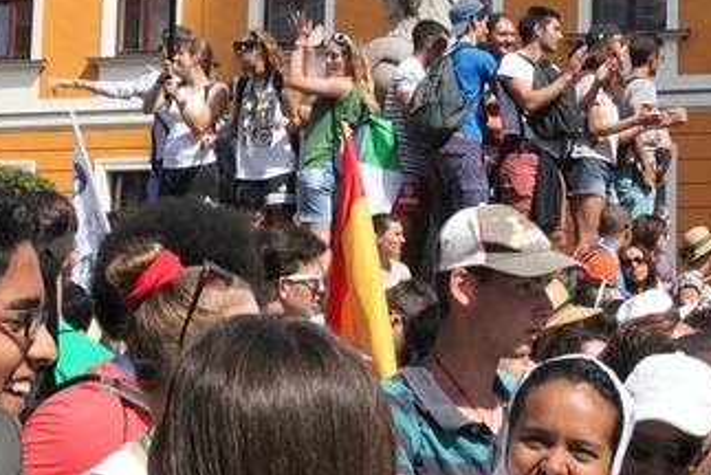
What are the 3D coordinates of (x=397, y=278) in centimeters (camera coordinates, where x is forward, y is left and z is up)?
(850, -20, -19)

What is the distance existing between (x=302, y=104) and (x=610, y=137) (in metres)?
1.90

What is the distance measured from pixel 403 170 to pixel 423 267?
0.66 metres

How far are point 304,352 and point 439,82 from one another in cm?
729

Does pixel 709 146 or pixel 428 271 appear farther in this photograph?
pixel 709 146

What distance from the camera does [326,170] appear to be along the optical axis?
9905 mm

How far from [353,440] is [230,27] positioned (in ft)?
88.1

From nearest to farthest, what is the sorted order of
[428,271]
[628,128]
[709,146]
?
[428,271]
[628,128]
[709,146]

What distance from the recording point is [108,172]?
95.6 feet

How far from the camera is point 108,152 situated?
2909cm

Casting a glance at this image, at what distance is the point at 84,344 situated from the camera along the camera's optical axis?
16.3 feet

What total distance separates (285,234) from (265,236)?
8 cm

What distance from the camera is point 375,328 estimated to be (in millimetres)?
5550

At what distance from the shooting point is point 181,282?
4039 millimetres

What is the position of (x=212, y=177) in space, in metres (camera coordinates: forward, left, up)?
(11.03, 0.87, 0.37)

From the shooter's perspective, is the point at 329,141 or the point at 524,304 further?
the point at 329,141

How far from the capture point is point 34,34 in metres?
30.1

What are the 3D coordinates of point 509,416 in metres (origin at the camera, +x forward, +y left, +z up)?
(3.55, -0.30, -0.35)

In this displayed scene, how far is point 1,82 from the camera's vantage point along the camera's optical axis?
30258mm

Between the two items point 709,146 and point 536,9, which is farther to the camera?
point 709,146

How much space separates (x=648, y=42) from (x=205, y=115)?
2965 millimetres

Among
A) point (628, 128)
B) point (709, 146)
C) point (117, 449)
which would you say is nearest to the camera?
point (117, 449)

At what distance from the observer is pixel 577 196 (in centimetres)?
1076
